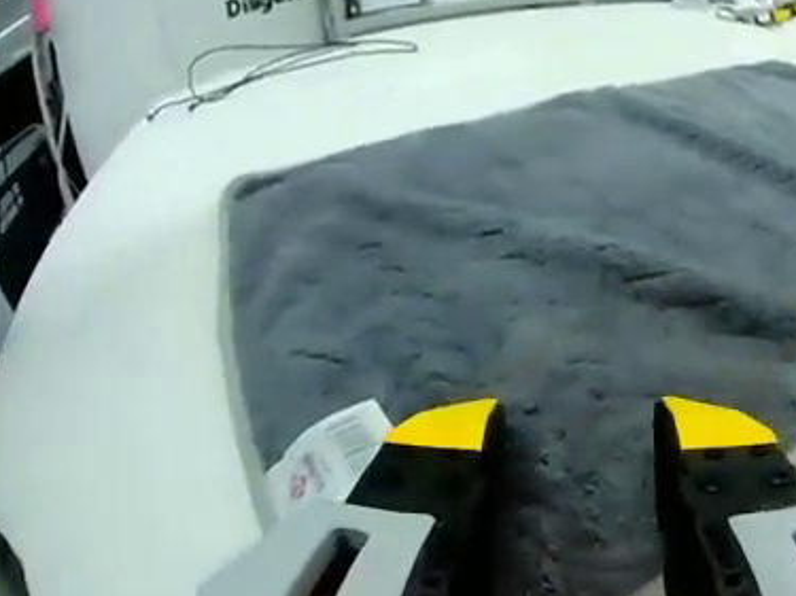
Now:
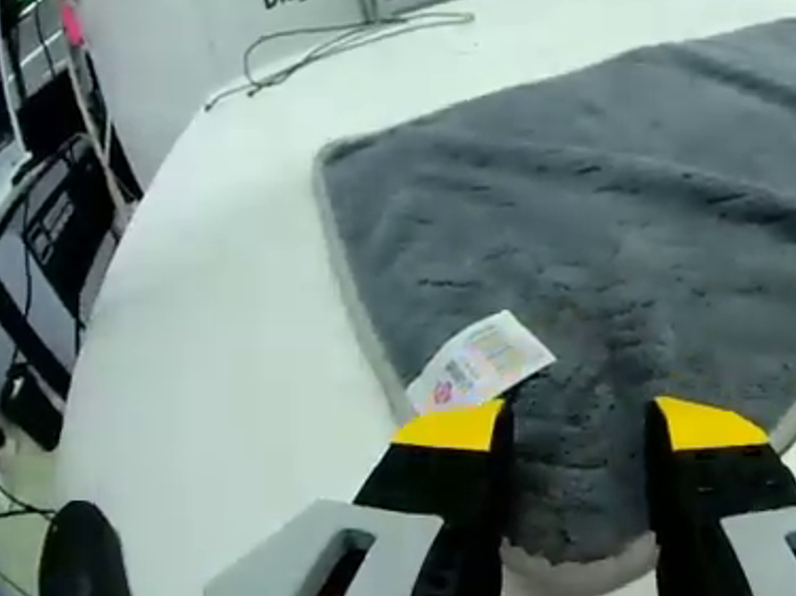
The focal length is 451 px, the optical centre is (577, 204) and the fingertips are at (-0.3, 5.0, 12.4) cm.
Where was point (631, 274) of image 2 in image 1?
[518, 370]
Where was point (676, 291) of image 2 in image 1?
[569, 393]
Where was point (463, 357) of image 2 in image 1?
[320, 450]
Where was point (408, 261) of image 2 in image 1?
[286, 328]
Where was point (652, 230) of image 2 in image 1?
[555, 311]
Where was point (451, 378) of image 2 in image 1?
[306, 472]
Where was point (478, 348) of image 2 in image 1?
[336, 443]
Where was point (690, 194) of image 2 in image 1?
[604, 269]
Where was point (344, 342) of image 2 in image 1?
[219, 410]
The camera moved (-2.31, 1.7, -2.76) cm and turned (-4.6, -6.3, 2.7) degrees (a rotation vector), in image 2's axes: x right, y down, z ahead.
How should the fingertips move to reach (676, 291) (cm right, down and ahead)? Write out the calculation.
Match in image 1: (569, 393)
Lens distortion: too large to triangulate
Estimated depth ≈ 17.3 cm
Right of the camera = (x − centre x) × depth ÷ focal length = (676 − 577) × 17.3 ÷ 451 = 3.8 cm
Down from the camera = (y − centre y) × depth ÷ focal length = (291 − 204) × 17.3 ÷ 451 = 3.3 cm
Offset = (right, down, depth) − fingertips = (3.8, 3.3, 17.3) − (-0.3, 5.0, 12.4) = (4.1, -1.7, 4.9) cm
Is that point where the fingertips would close? no
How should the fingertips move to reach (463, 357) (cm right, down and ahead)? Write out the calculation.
Match in image 1: (320, 450)
Lens distortion: too large to triangulate
Estimated depth ≈ 14.7 cm
Right of the camera ≈ -4.0 cm
Down from the camera ≈ 5.3 cm
Offset = (right, down, depth) − fingertips = (-4.0, 5.3, 14.7) − (-0.3, 5.0, 12.4) = (-3.7, 0.3, 2.3) cm
Is that point where the fingertips would close? no
